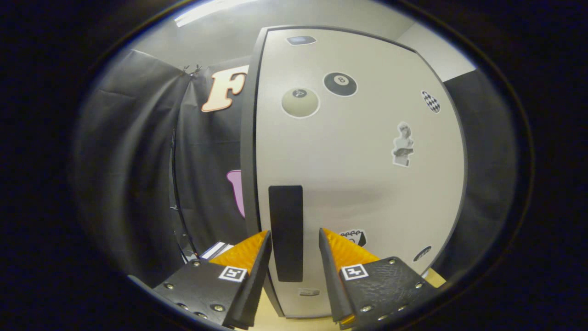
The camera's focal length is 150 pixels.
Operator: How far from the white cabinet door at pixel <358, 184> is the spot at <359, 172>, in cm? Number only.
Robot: 1.4
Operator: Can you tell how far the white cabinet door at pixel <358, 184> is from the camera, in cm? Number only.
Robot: 15.4
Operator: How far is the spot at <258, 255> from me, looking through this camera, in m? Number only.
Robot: 0.090
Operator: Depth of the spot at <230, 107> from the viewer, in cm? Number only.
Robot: 55.8
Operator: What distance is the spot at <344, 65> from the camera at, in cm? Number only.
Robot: 14.9
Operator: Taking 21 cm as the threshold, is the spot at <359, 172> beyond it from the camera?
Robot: No.
